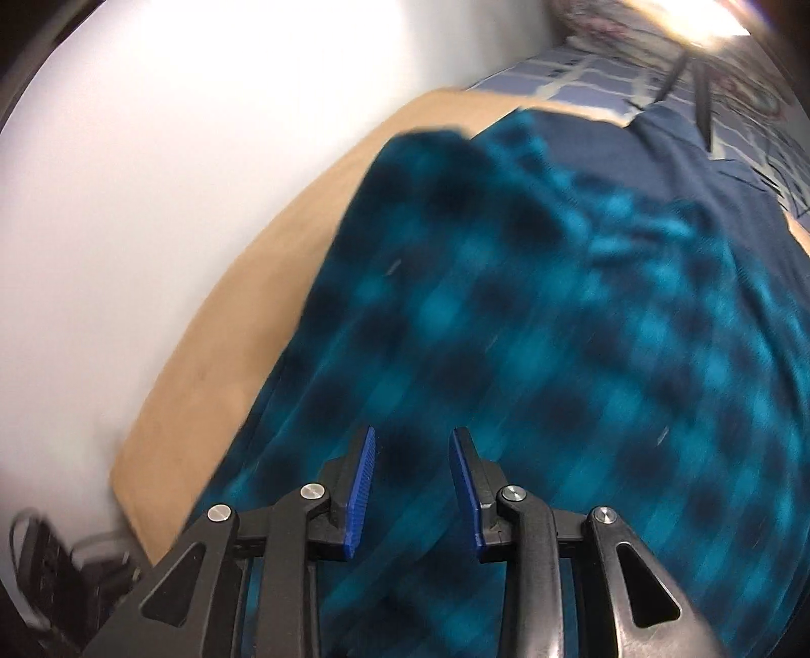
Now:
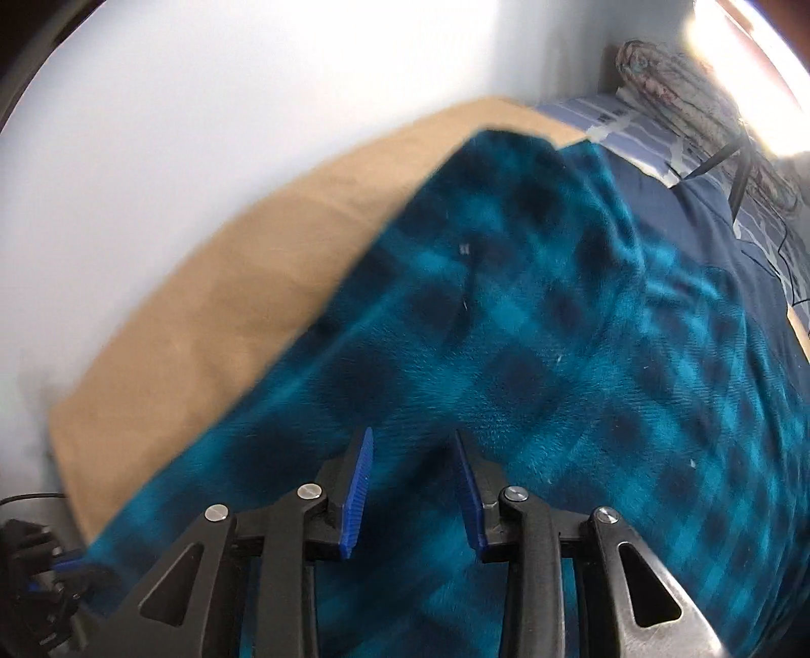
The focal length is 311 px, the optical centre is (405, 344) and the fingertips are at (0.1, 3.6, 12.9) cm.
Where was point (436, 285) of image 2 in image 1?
[377, 305]
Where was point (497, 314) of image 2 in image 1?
[426, 320]
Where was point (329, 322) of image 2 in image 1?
[299, 356]
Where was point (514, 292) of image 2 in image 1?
[441, 295]
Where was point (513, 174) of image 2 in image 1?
[427, 176]
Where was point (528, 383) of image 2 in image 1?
[462, 378]
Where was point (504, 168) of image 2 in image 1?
[418, 173]
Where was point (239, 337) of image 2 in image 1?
[235, 384]
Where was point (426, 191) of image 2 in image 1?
[348, 220]
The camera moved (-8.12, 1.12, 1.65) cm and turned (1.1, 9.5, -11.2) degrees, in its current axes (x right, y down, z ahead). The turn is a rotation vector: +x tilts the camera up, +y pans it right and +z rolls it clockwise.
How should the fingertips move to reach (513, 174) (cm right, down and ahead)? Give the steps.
In image 1: (427, 176)
Lens distortion: too large to triangulate
Depth ≈ 23.2 cm
Right of the camera ≈ 9.5 cm
Down from the camera ≈ -15.0 cm
From the fingertips = (right, down, depth) − fingertips = (9.5, -15.0, 23.2) − (0.1, 3.6, 12.9) = (9.4, -18.6, 10.3) cm
Between the fingers? no
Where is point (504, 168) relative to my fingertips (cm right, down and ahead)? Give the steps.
In image 1: (418, 173)
Lens distortion: too large to triangulate
Depth ≈ 23.3 cm
Right of the camera ≈ 8.8 cm
Down from the camera ≈ -15.6 cm
From the fingertips = (right, down, depth) − fingertips = (8.8, -15.6, 23.3) − (0.1, 3.6, 12.9) = (8.7, -19.2, 10.4) cm
Between the fingers? no
